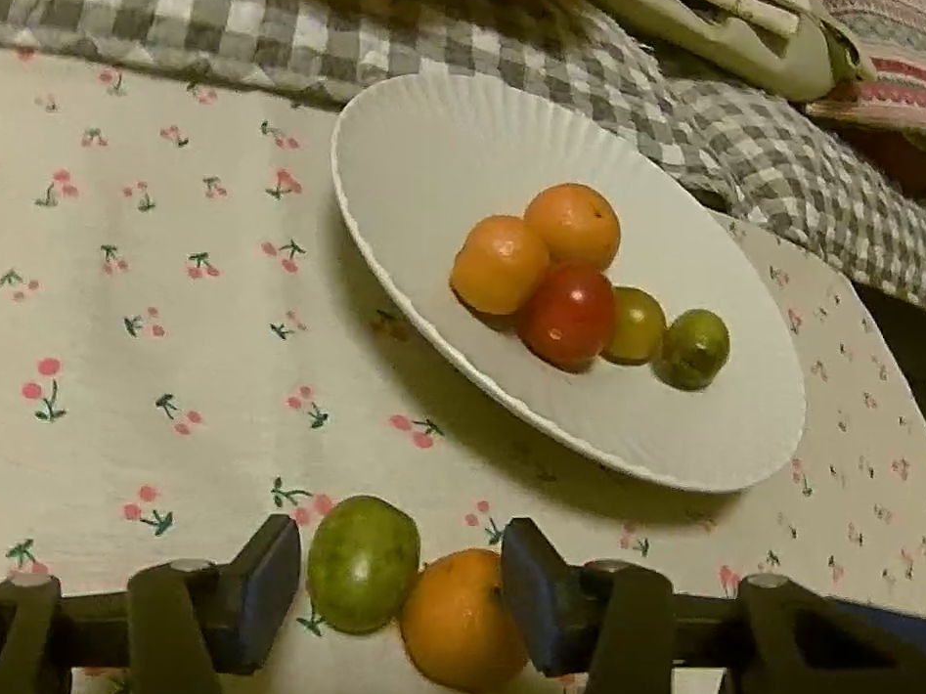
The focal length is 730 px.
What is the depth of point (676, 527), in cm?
24.4
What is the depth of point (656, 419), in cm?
25.0
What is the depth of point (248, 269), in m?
0.235
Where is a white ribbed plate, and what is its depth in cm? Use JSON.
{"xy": [426, 152], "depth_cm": 28.4}
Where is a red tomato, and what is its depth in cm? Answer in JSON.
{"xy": [568, 320], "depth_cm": 24.9}
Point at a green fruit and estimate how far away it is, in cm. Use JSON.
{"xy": [362, 567], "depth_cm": 16.6}
